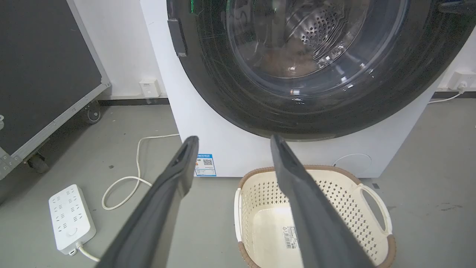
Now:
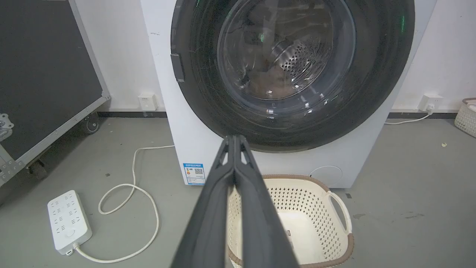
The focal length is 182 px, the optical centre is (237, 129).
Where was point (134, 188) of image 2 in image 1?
[138, 181]
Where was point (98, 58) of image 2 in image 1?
[94, 41]
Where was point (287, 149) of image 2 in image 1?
[311, 136]
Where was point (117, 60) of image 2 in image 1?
[114, 43]
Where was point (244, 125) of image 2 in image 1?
[260, 108]
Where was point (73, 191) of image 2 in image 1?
[74, 185]
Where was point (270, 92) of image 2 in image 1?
[290, 68]
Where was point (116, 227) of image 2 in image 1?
[121, 224]
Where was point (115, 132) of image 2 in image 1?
[118, 121]
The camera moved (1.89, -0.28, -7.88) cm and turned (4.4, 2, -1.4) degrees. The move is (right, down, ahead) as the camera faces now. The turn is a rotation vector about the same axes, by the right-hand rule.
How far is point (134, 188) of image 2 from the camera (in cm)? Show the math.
Same point in image 1: (138, 181)
Lens distortion: small
Corrected for the turn = (138, 181) rotated by (-4.4, -2, 1.4) degrees = (125, 195)
Parallax in x = 125 - 134 = -9 px, too small to triangulate
Depth by eye ~ 71.2 cm
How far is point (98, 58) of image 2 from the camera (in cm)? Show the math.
Same point in image 1: (94, 41)
Lens distortion: too large to triangulate
Depth by eye ~ 99.0 cm
